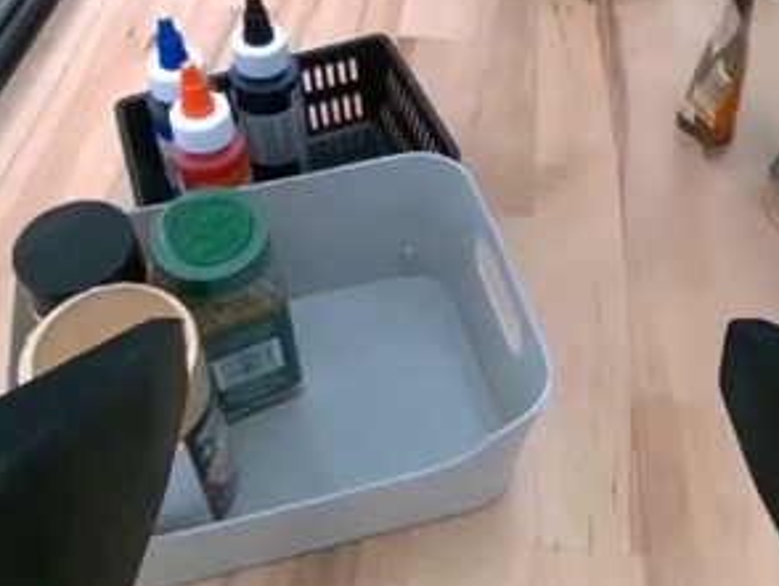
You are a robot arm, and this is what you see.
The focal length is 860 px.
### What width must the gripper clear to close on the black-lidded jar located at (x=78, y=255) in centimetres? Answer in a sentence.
To grasp the black-lidded jar located at (x=78, y=255), the gripper must open about 4.3 centimeters.

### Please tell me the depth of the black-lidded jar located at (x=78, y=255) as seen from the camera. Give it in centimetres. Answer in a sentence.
The distance from the camera to the black-lidded jar located at (x=78, y=255) is 30.3 centimeters.

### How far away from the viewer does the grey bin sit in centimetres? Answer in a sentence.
The grey bin is at a depth of 37.3 centimeters.

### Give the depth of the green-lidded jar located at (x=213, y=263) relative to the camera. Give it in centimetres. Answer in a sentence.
The distance between the lens and the green-lidded jar located at (x=213, y=263) is 30.9 centimeters.

